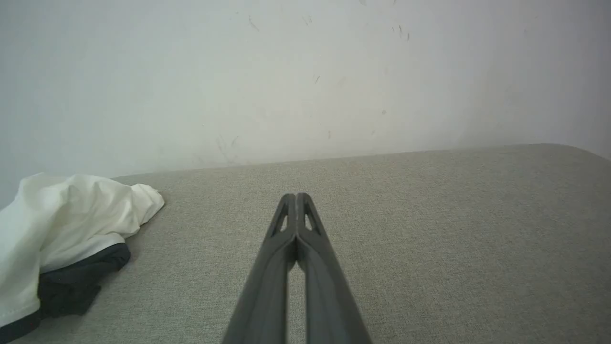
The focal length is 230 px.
Checking: how far is the point at [108, 155] from my camera right now?
Options: 0.933 metres | 0.207 metres | 0.342 metres | 0.565 metres
=> 0.565 metres
Estimate the distance from the camera to the point at [122, 22].
Options: 0.716 metres | 0.417 metres
=> 0.417 metres
Is the point at [458, 294] farther from the camera than the point at [169, 80], or is it the other way around?
Options: the point at [169, 80] | the point at [458, 294]
=> the point at [169, 80]
How far does the point at [283, 69] lie from the point of view of this shot?
Options: 0.485 metres | 0.994 metres
=> 0.485 metres
